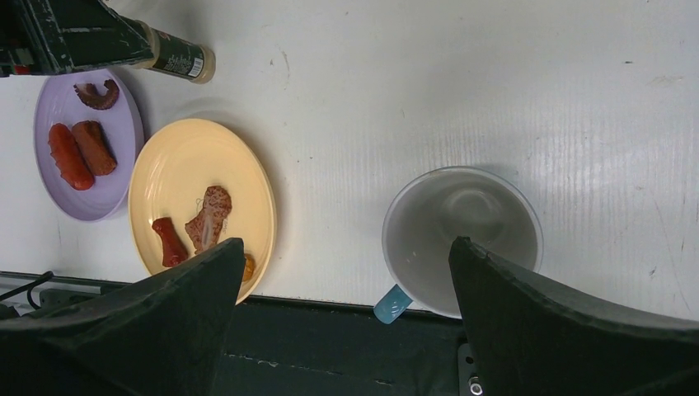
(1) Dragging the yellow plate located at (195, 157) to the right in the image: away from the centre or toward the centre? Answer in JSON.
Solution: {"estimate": "toward the centre"}
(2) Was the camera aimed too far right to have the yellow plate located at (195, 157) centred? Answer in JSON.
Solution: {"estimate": "yes"}
